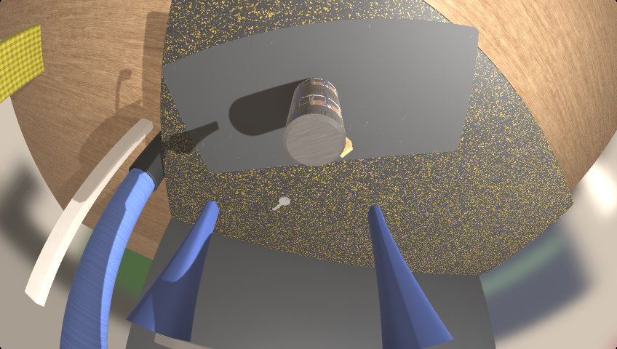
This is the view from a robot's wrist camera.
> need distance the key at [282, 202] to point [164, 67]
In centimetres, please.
35.5cm
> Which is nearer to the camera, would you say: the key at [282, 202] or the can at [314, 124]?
the can
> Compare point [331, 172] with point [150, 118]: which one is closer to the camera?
point [331, 172]
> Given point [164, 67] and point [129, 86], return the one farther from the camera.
point [129, 86]
